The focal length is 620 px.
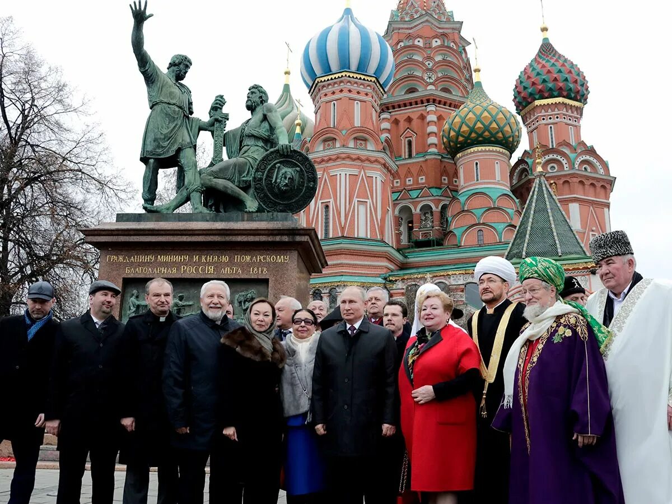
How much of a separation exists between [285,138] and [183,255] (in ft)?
6.85

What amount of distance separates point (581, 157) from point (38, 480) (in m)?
31.2

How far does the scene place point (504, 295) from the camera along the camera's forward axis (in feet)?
13.6

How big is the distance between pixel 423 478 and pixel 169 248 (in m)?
4.88

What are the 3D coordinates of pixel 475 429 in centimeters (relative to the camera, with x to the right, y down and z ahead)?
(85, 108, 376)

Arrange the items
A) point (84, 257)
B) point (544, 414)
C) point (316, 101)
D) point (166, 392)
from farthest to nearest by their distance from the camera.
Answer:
1. point (316, 101)
2. point (84, 257)
3. point (166, 392)
4. point (544, 414)

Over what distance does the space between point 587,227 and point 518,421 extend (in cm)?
2959

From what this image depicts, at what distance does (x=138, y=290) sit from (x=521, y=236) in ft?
47.6

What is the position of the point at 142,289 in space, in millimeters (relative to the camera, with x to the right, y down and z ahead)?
(-2336, 450, 7441)

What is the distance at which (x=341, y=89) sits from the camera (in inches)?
1149

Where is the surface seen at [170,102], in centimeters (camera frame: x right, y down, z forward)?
(-220, -199, 819)

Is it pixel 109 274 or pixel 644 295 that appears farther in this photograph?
pixel 109 274

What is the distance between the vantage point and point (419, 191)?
32312 mm

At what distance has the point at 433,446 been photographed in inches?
142

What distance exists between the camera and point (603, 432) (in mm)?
3164

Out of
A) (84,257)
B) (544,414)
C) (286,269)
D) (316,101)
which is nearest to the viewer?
(544,414)

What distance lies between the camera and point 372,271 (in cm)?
2619

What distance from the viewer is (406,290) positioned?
26.5 meters

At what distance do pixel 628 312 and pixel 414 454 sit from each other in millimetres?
1466

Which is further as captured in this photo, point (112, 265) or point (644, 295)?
point (112, 265)

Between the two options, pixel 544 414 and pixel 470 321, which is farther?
pixel 470 321

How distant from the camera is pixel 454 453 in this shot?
3.60 m

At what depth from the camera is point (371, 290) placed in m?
5.35
